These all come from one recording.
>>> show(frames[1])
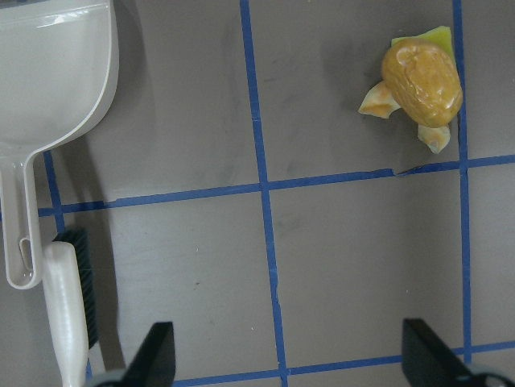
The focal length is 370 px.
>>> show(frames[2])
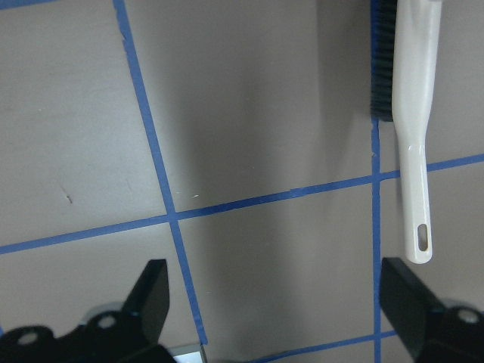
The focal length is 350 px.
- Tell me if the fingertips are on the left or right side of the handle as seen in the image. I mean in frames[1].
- right
